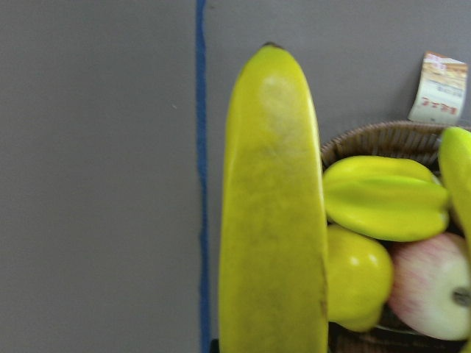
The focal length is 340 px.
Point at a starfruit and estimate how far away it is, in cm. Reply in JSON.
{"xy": [383, 198], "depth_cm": 25.3}
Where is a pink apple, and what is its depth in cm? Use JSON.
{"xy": [430, 298], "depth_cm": 24.2}
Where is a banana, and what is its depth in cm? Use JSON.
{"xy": [272, 301], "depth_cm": 10.3}
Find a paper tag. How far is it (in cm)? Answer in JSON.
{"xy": [440, 97], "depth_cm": 31.5}
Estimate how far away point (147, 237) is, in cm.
32.3
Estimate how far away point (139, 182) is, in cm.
32.5
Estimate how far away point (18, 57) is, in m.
0.329
